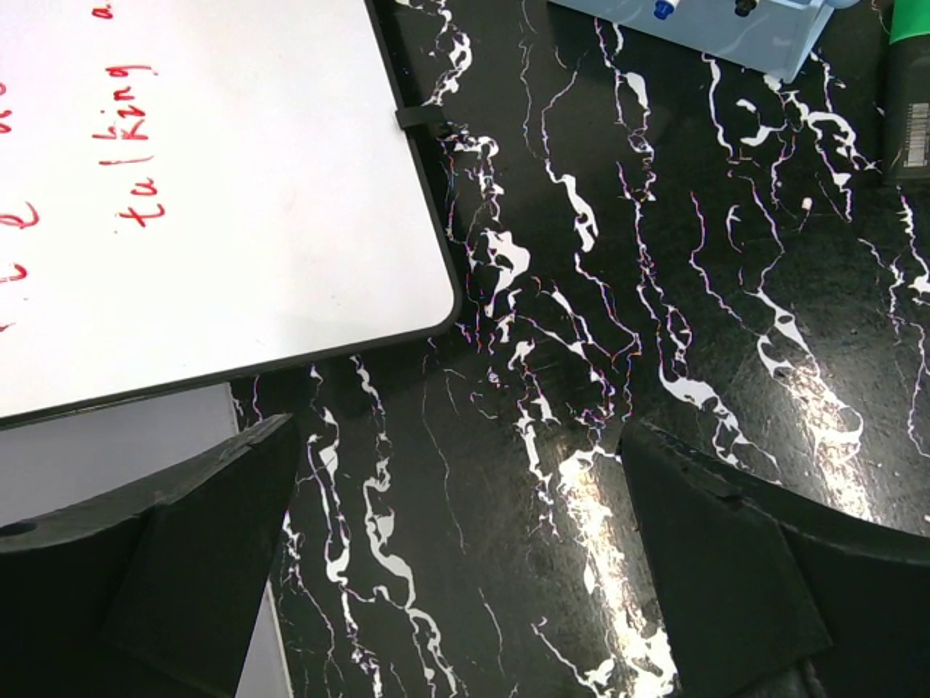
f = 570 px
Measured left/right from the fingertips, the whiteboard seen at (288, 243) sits 10.2 cm left.
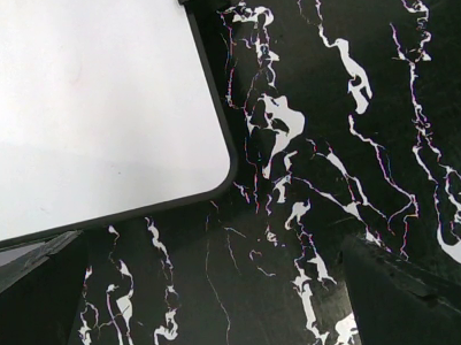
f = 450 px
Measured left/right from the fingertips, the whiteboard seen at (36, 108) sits 11.2 cm left.
